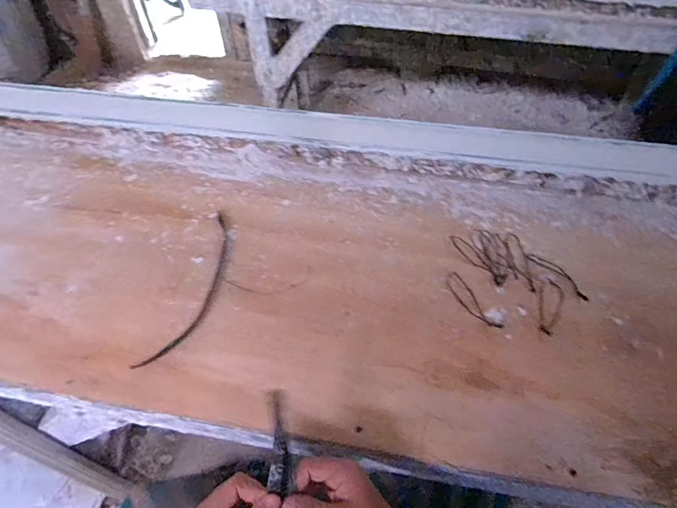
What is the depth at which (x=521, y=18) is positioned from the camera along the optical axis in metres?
1.331

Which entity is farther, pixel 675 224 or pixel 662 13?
pixel 662 13

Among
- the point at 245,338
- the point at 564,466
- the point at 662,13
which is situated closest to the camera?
the point at 564,466

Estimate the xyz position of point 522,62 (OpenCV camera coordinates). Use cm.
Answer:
(105.9, -109.9, 236.4)

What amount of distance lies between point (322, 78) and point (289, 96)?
0.424 meters

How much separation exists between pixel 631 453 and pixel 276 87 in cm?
157.2

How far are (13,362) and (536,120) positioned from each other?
2.700 metres

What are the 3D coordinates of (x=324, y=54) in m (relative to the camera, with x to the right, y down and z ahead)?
(-0.086, -1.217, 2.504)

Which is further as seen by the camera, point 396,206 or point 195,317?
point 396,206

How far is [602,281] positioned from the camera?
2.024 ft

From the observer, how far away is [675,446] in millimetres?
471

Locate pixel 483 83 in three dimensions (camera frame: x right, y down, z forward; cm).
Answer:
(86.6, -102.2, 245.9)

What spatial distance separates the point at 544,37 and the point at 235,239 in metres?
1.254

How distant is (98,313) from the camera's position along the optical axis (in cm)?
56.8

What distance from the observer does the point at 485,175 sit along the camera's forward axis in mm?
744

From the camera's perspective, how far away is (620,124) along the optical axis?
7.346 feet

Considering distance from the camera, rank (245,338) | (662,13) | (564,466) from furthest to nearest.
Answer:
1. (662,13)
2. (245,338)
3. (564,466)

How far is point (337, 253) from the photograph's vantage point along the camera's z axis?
0.639 metres

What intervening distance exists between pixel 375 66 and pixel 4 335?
239.5cm

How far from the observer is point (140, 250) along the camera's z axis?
644 millimetres

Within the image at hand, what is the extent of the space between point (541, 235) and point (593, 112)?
2.116 metres

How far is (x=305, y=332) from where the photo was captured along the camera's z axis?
1.819ft

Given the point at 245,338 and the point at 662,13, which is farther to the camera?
the point at 662,13
